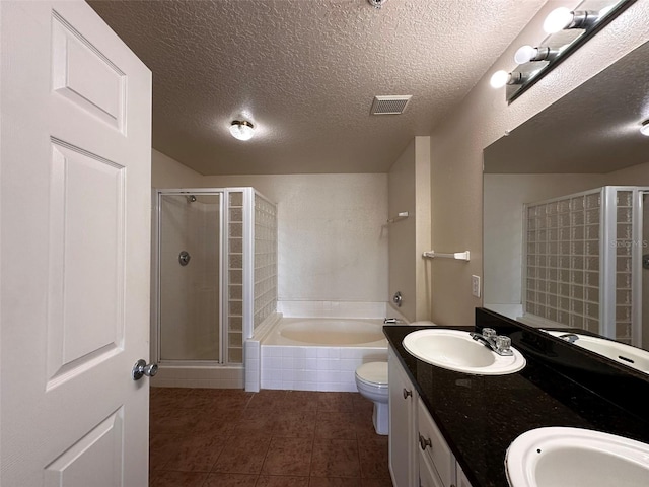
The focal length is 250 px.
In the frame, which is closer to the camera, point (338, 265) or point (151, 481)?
point (151, 481)

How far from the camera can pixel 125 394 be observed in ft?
2.57

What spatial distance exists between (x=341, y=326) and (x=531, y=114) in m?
2.68

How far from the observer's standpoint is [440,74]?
1.39 meters

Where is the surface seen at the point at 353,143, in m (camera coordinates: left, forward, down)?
(-0.27, 2.31, -0.94)

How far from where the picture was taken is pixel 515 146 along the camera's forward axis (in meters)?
1.15

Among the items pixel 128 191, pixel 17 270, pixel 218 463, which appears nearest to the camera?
pixel 17 270

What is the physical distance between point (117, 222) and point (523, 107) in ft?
5.48

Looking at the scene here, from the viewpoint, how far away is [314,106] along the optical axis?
170 centimetres

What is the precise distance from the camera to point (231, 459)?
1494 millimetres

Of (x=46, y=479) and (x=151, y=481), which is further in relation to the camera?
(x=151, y=481)

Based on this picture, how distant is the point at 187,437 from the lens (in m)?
1.68

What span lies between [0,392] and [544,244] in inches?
64.2

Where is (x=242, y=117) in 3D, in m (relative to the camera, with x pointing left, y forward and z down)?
(0.61, 1.84, -0.94)

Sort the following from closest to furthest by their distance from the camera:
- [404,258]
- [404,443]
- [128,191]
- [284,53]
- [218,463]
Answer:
[128,191], [404,443], [284,53], [218,463], [404,258]

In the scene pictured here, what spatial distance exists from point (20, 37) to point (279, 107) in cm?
136

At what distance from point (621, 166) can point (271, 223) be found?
9.27 feet

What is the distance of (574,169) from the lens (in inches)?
35.2

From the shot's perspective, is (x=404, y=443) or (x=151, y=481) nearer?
(x=404, y=443)

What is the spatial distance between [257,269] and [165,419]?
1369mm

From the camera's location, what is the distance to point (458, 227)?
1.66 m

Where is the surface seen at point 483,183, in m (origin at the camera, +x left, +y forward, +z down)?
(-0.88, 1.37, -0.34)

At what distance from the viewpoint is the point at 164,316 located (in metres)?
2.46
